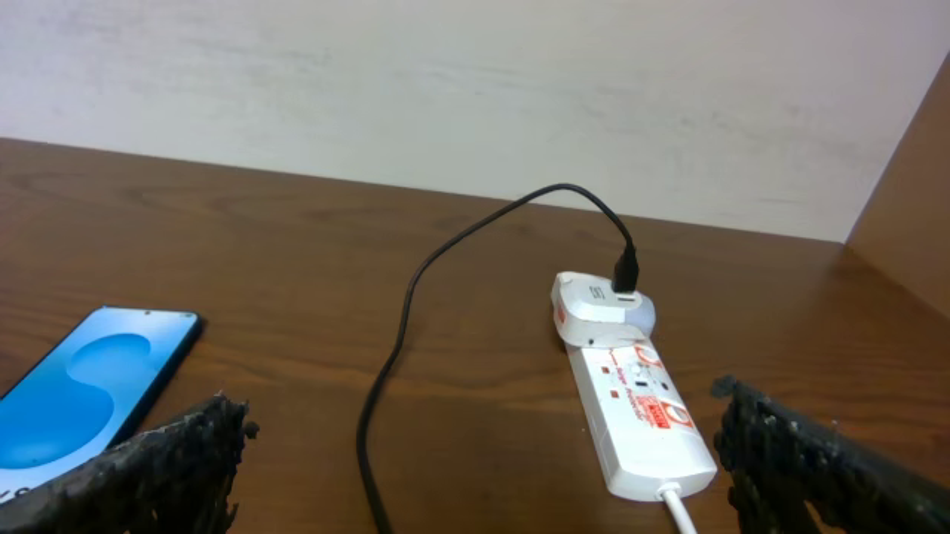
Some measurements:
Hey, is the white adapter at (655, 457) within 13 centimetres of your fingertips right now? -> no
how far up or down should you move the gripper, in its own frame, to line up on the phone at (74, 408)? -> You'd move 11.0 centimetres down.
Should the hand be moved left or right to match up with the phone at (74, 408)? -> Left, no doubt.
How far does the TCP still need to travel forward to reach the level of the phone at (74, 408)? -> 13.2 centimetres in the pointing direction.
